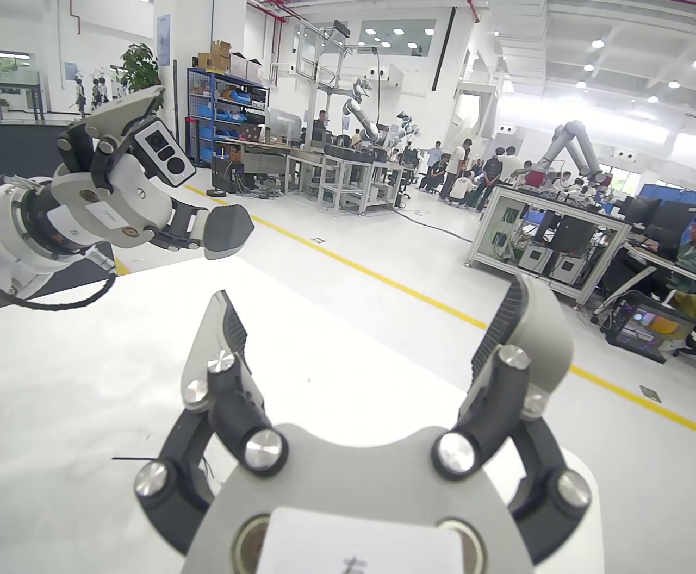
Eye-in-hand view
The estimated depth of the spot at (x=421, y=308) from the camera is 7 feet.
From where the picture was taken, the spot at (x=590, y=261) is about 8 feet away.
From where the picture was taken, the spot at (x=586, y=43) is about 12 feet away.
Of the spot at (x=254, y=538) and the spot at (x=282, y=278), the one with the larger depth is the spot at (x=282, y=278).
Depth comparison of the spot at (x=95, y=189) and the spot at (x=310, y=412): the farther is the spot at (x=310, y=412).
The real-world distance between the spot at (x=282, y=278) and the spot at (x=421, y=308) is approximately 4 feet.
